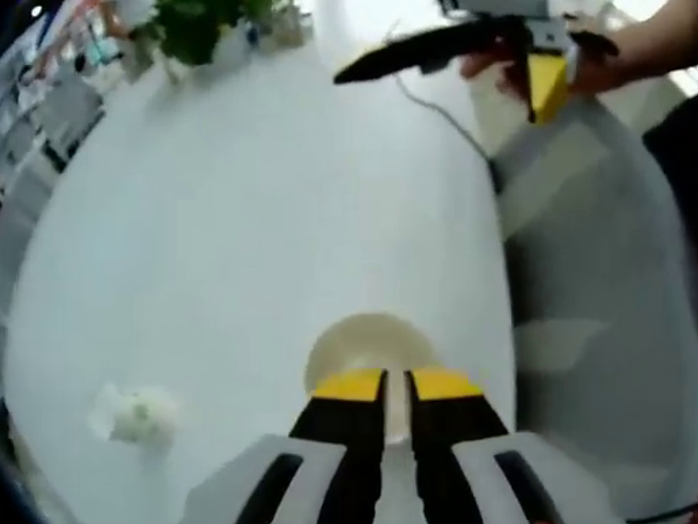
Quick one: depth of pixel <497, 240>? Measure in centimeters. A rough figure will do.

Maybe 28 centimeters.

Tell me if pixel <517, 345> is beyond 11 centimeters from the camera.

yes

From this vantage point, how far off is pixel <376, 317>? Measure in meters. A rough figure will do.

Roughly 0.16 meters.

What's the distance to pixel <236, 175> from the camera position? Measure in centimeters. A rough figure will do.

37 centimeters or so.

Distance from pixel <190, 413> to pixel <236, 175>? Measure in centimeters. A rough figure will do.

Close to 31 centimeters.

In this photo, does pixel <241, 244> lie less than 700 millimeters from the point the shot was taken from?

yes

